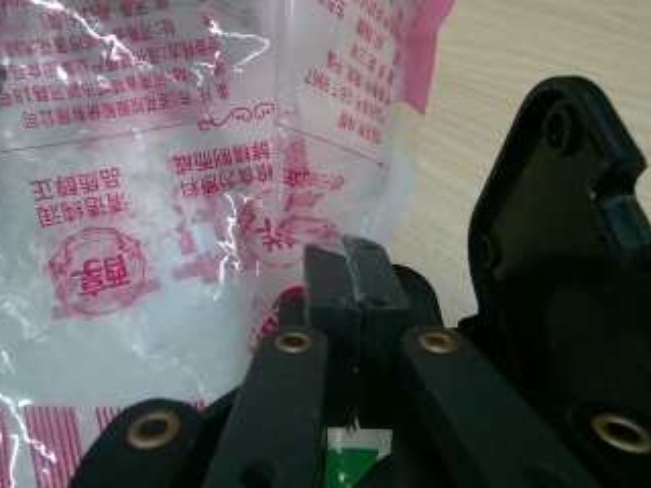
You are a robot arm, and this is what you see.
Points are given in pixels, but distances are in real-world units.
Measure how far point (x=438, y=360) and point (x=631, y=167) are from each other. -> 1.7 inches
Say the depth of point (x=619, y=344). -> 3.1 inches
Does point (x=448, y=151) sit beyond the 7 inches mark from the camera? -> yes
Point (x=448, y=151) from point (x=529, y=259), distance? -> 7.2 inches
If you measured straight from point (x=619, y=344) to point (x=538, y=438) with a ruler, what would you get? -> 1.4 inches
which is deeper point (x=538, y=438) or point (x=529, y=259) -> point (x=529, y=259)
